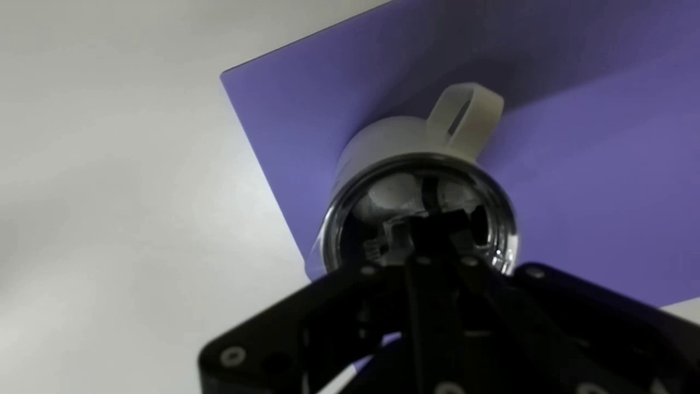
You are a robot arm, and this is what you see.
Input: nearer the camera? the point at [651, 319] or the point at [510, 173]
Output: The point at [651, 319] is in front.
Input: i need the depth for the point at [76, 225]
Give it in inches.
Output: I'd estimate 11.5 in.
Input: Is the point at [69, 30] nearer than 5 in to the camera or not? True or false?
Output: False
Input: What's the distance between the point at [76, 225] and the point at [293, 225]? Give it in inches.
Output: I get 6.2 in.
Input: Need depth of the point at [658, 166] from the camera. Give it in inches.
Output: Looks like 10.3 in.
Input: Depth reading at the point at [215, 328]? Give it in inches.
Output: It's about 12.7 in away.
